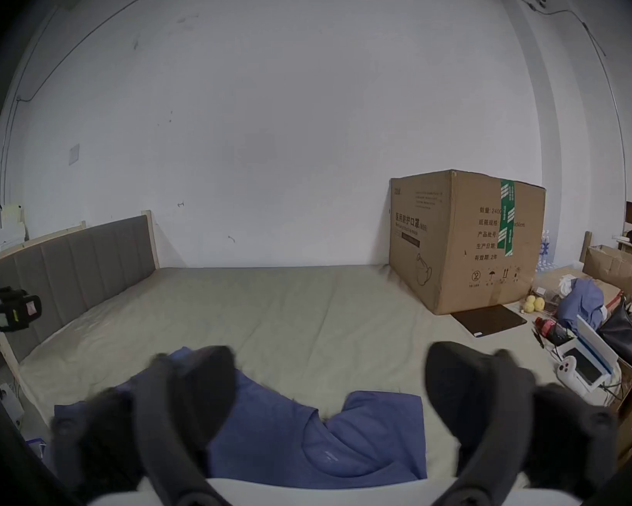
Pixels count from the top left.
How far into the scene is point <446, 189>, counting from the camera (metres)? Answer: Roughly 0.594 metres.
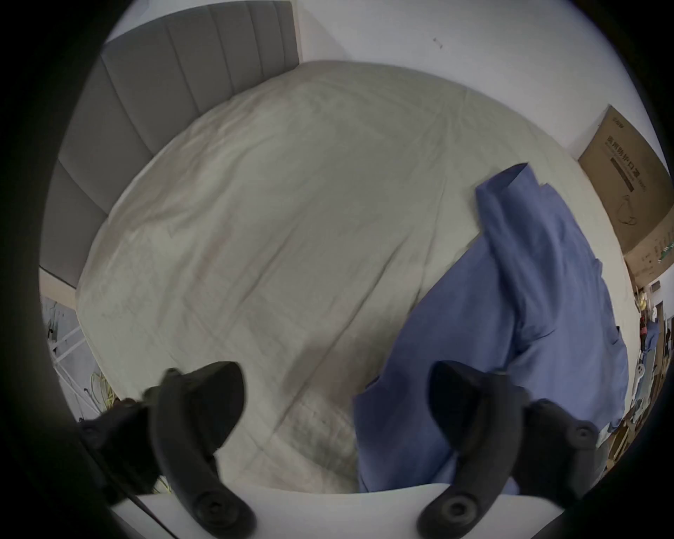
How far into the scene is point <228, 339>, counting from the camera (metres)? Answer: Roughly 0.126 metres.
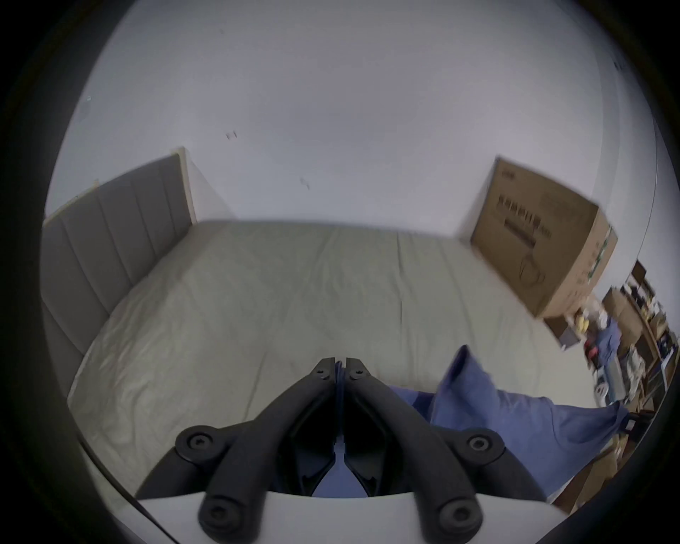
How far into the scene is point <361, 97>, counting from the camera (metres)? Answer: Roughly 0.590 metres.
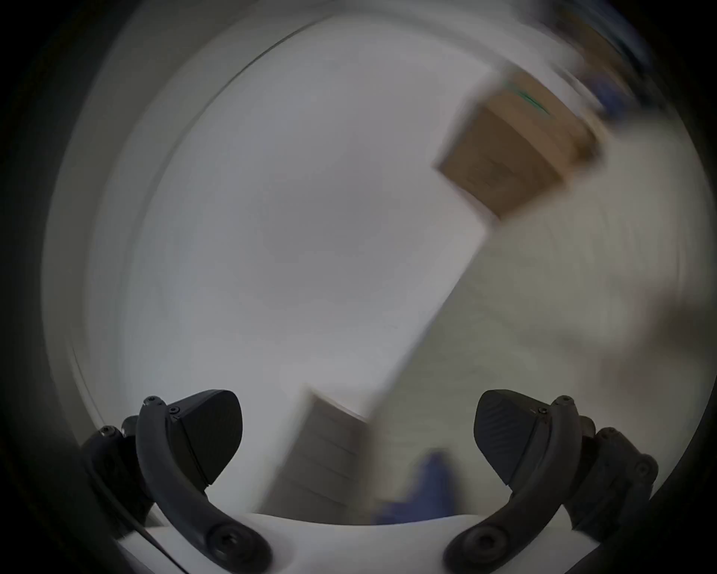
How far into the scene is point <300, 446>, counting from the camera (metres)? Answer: Roughly 0.719 metres.
